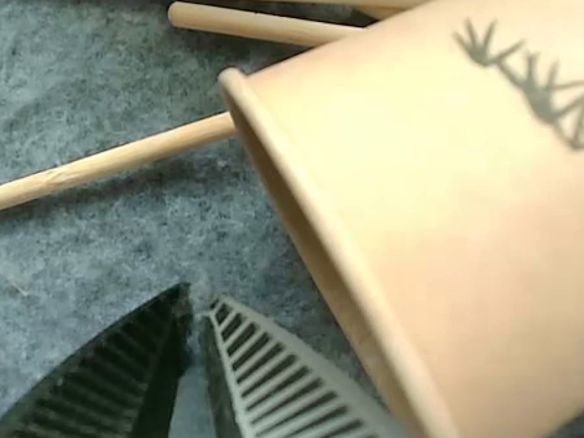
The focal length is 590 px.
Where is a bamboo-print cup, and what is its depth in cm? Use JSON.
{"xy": [442, 151], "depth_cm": 6.5}
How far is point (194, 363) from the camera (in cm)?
13.3
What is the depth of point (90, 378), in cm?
9.9
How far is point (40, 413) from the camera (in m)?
0.091
